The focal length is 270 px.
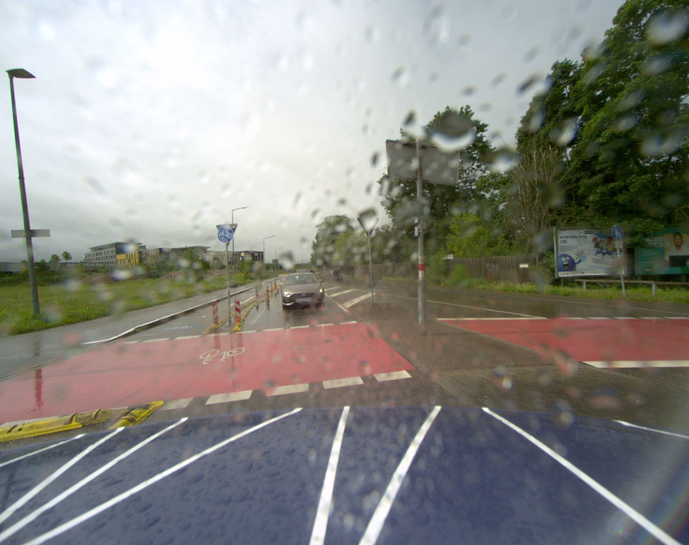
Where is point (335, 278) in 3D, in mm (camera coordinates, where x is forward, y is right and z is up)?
(36851, -1189, -786)

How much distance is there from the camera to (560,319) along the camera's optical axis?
13.9m

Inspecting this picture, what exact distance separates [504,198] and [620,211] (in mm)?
6178

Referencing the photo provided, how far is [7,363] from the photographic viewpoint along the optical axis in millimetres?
5845

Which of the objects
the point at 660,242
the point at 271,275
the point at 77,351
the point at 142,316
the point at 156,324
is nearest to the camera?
the point at 77,351

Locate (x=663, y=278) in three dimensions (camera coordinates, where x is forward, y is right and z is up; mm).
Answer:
(15332, 18318, -369)

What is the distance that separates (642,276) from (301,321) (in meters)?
18.0

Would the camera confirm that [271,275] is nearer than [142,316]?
No

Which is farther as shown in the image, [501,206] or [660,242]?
[501,206]

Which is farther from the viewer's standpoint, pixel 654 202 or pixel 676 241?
pixel 676 241

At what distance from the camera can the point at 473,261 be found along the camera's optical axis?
18938mm

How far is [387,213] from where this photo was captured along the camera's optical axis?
39.8 m

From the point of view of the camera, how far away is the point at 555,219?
46.1 ft

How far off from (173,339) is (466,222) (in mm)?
23235

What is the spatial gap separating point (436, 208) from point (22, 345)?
3649 cm

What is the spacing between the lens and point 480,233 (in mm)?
20337

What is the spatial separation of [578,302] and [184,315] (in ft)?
52.8

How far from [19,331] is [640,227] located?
2438 centimetres

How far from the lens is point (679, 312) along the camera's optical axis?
837 cm

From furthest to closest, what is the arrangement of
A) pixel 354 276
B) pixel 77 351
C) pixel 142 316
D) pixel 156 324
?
pixel 354 276, pixel 142 316, pixel 156 324, pixel 77 351

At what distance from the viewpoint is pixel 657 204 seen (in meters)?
12.9

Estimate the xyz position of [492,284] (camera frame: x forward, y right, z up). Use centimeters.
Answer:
(1715, 944, -79)

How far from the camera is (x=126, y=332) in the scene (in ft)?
26.9
